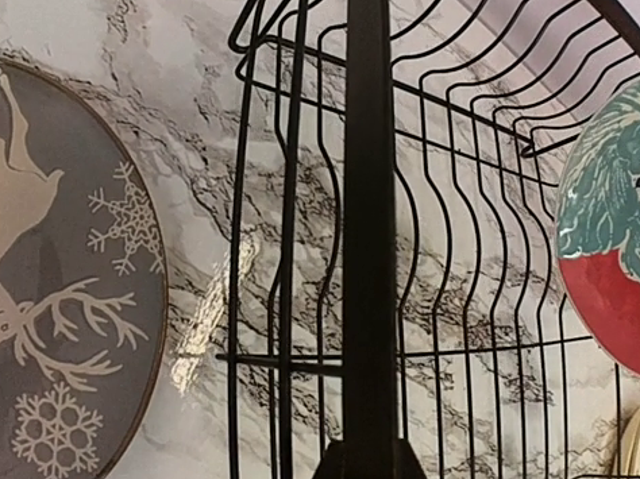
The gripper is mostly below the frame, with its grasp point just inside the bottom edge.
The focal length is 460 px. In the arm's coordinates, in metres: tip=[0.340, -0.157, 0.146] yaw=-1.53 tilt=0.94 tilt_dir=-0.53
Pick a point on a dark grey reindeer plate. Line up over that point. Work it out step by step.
Dark grey reindeer plate: at (47, 278)
Going straight down, the gripper lands at: (204, 408)
Error right in the picture ≈ -0.080 m
Error up in the picture ≈ 0.052 m
Picture right, in the arm's axes = (cos(yaw), sin(yaw)) = (cos(-1.53), sin(-1.53)) = (0.041, -0.999)
Picture up, in the arm's axes = (-sin(yaw), cos(yaw)) = (0.999, 0.041)
Move = error right · picture right + error up · picture up = -0.080 · (0.041, -0.999) + 0.052 · (0.999, 0.041) = (0.049, 0.082) m
New position = tip + move = (0.340, -0.157) + (0.049, 0.082) = (0.389, -0.075) m
Distance to move = √(0.049² + 0.082²) = 0.096 m
Lined up to begin with (within 0.02 m)? 0.096 ≥ 0.02, so no
